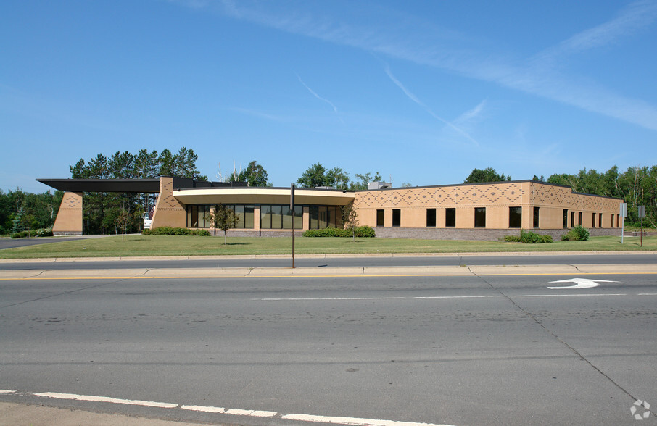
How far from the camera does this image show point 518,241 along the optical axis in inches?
1267

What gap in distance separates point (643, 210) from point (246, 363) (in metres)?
29.6

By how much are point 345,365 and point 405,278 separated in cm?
786

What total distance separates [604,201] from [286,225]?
31.6 m

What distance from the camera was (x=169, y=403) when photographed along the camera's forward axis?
470 cm

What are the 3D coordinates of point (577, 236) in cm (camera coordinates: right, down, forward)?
(1888, 179, 3453)

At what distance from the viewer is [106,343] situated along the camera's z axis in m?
6.96

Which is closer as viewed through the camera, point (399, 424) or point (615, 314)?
point (399, 424)

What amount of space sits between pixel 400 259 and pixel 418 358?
13356 millimetres

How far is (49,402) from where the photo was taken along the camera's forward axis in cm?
475

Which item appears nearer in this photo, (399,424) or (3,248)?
(399,424)

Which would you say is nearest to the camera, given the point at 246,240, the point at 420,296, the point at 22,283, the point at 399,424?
the point at 399,424

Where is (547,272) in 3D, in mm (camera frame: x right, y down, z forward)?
(6789, 1835, 14148)

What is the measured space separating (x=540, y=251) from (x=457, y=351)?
17.6 meters

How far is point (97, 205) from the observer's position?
228ft

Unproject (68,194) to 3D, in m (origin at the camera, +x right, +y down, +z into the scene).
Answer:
(-26.69, -1.90, 46.78)

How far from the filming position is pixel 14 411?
4.48 meters

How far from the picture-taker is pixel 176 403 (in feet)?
15.4

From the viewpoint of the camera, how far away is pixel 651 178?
2827 inches

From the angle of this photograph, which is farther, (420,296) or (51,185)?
(51,185)

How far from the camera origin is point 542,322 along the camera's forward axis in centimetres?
782

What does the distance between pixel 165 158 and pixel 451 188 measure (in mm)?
57567

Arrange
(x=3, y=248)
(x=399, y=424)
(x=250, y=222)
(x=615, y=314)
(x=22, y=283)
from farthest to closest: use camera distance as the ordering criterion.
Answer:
(x=250, y=222), (x=3, y=248), (x=22, y=283), (x=615, y=314), (x=399, y=424)
